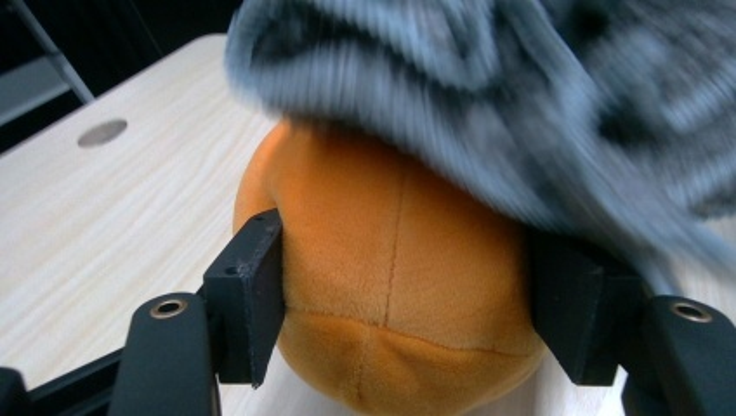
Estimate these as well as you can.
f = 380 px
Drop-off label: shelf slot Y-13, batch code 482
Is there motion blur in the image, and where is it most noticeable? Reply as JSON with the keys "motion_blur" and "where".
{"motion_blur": true, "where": "the blue-grey fabric"}
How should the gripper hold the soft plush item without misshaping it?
Use a gentle, even squeeze from both sides, since it is soft and gives under pressure.
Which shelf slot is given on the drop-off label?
Slot Y-13
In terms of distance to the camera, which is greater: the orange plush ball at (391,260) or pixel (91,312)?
pixel (91,312)
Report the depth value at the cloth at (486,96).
8.0 cm
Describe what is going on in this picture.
A black two-jawed gripper has its jaws on either side of an orange stuffed object with visible seams. A blue-grey fabric hangs over the top of it, and a pale wood-grain tabletop is visible behind.
